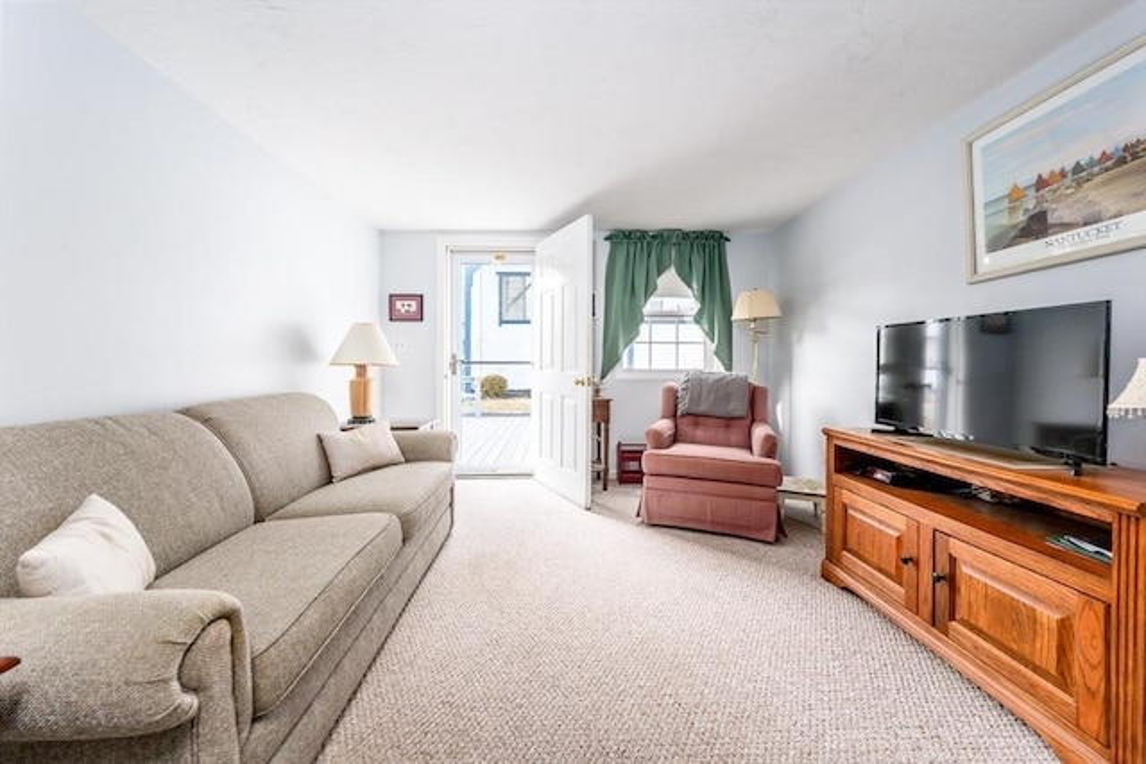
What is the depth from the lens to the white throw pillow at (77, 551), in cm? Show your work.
Edge pixels: (14, 567), (157, 567)
Physical size across the line of sight ≈ 32.8 cm
Apparent size = 157 − 14 = 143 px
Focal length ≈ 450 px
Distance from the camera = focal length × physical size / apparent size = 450 × 32.8 / 143 = 103.2 cm
